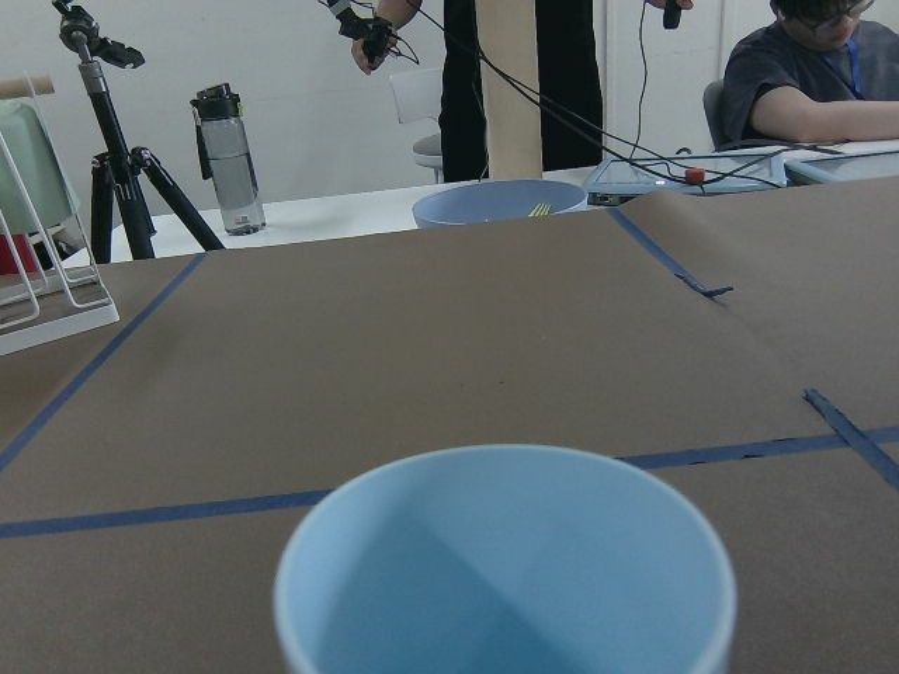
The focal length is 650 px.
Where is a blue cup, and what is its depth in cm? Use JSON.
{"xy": [492, 558], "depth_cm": 17.7}
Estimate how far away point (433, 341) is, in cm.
41.1
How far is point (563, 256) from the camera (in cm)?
52.9
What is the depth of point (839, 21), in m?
1.36
